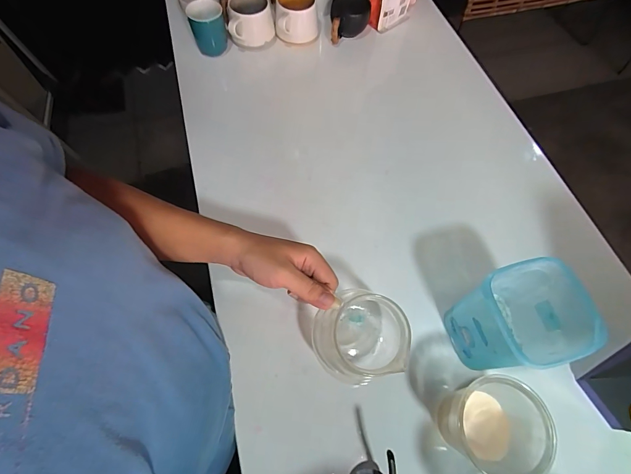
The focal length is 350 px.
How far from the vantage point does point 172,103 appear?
189.0 centimetres

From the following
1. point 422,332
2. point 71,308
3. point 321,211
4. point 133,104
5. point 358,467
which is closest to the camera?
point 71,308

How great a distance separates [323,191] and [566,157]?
193.0cm

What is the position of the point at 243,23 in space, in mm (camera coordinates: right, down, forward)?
(-138, -408, 650)

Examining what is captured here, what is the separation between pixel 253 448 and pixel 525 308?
36.7 centimetres

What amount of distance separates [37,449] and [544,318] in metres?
0.46

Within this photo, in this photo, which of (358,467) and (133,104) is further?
(133,104)

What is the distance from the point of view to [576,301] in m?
0.35

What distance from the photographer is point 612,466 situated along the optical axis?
16.26 inches

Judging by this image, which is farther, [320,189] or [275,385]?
[320,189]

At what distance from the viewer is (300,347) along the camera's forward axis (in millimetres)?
468

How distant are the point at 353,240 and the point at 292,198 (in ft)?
0.41

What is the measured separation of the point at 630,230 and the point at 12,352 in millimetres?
2182

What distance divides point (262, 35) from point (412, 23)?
0.34m

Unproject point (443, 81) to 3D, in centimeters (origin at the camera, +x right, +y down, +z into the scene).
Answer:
(28.1, -34.0, 74.2)

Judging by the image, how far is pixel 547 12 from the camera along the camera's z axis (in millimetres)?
2095

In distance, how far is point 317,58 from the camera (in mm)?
726

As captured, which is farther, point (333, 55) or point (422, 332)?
point (333, 55)

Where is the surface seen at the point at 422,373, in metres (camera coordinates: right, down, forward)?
(0.135, 0.172, 0.445)

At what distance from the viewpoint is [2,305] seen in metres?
0.17

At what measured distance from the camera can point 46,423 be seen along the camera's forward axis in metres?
0.17

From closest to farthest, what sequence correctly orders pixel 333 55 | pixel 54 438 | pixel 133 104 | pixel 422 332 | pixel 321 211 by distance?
pixel 54 438 < pixel 422 332 < pixel 321 211 < pixel 333 55 < pixel 133 104

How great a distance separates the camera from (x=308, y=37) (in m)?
0.70
